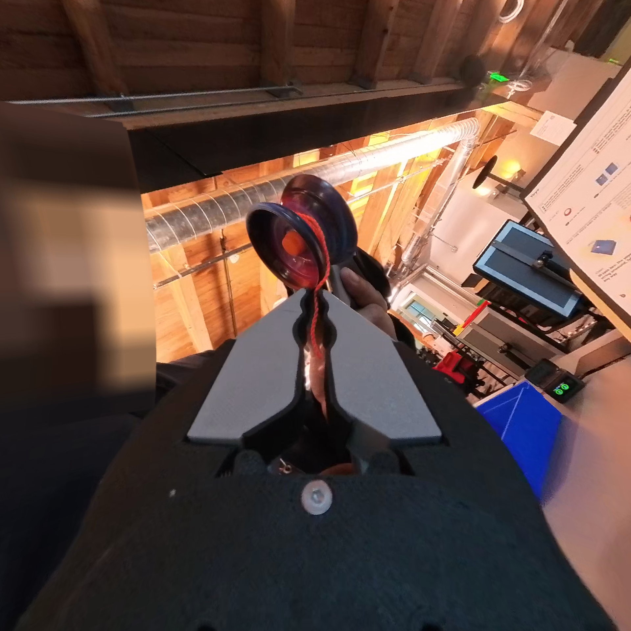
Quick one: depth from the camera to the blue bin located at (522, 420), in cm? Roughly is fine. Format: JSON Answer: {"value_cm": 61}
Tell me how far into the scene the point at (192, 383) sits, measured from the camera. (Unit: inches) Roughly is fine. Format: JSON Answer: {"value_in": 3}
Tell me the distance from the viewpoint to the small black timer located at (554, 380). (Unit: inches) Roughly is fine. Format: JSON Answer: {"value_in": 27}
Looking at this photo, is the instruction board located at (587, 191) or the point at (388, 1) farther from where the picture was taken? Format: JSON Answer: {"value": "point at (388, 1)"}
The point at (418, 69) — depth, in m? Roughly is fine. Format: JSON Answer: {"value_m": 3.43}
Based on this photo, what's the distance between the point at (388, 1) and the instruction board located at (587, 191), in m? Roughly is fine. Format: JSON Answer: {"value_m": 3.13}
